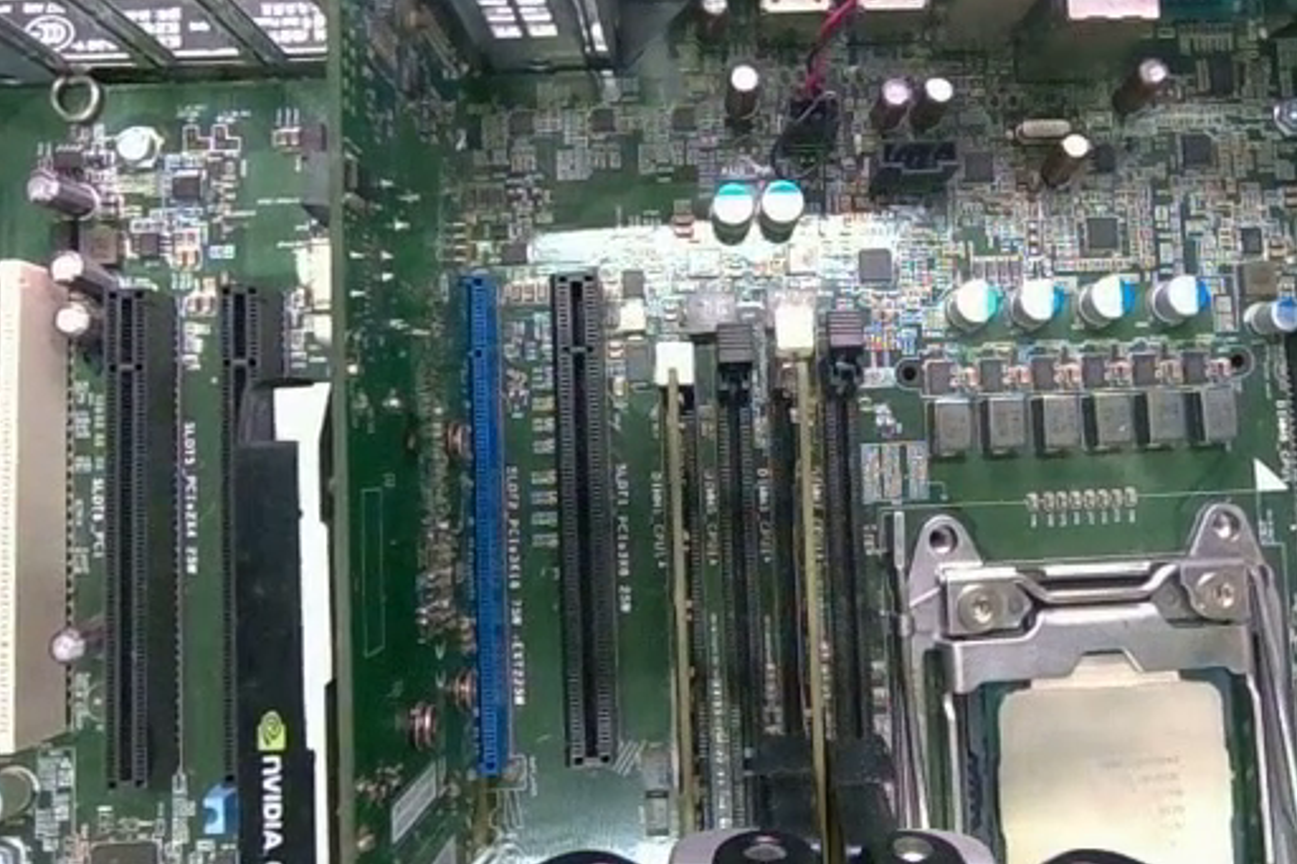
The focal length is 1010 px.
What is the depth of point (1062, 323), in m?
0.198
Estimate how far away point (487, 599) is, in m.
0.184
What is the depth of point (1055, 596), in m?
0.189
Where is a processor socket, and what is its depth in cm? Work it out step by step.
Position in the image: (1105, 725)
Opposite edges: (898, 727), (1293, 714)
Apparent span = √((1293 − 898)² + (727 − 714)²) = 395 px
True span ≈ 7.6 cm
Depth = focal length × true span ÷ apparent span = 1010 × 7.6 ÷ 395 = 19.4 cm
